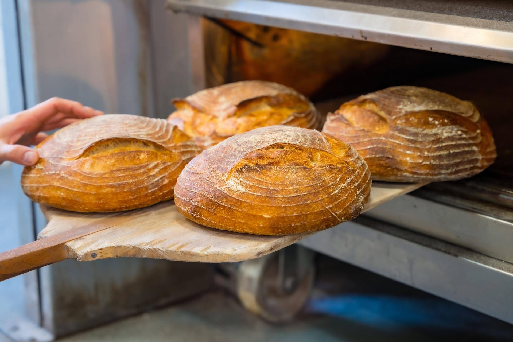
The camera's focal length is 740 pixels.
Measure longest side of the flour-dusted bread loaf seen at column 274, row 182. Report lengths in centimetres. Just the number. 25.0
How broad is the flour-dusted bread loaf seen at column 274, row 182? Report lengths in centimetres. Just the number. 13.9
Please report the distance between the lens and the flour-dusted bread loaf seen at column 274, row 182. Report lengths in centimetres. Just the number. 93.8
